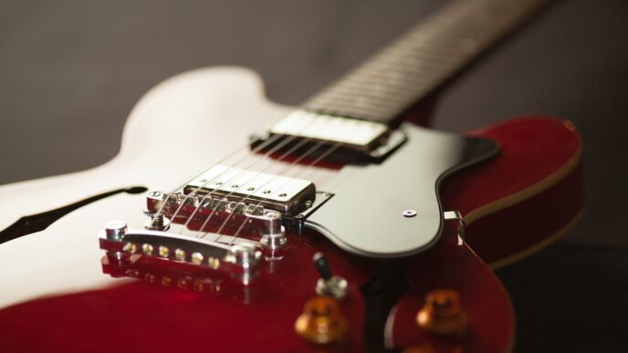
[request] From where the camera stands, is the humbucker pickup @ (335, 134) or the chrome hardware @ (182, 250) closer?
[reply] The chrome hardware
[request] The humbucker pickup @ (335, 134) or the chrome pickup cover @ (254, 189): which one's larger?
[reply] The humbucker pickup
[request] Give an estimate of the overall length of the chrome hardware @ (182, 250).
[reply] Approx. 3.2 inches
